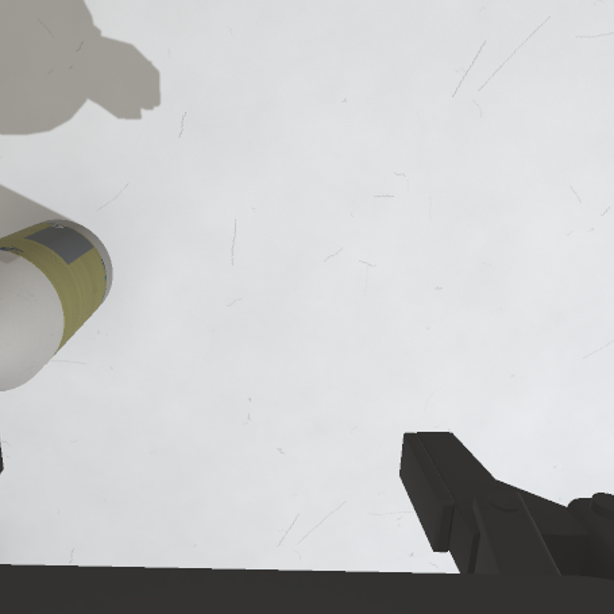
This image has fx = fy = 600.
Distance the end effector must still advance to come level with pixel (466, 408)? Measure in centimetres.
approx. 23.1 cm
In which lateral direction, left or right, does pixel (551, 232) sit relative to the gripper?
right
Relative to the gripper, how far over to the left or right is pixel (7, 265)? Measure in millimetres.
left 87 mm
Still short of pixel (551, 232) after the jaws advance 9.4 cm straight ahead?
yes
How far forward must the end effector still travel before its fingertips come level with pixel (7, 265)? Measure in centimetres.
approx. 13.2 cm
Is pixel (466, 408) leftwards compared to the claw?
no
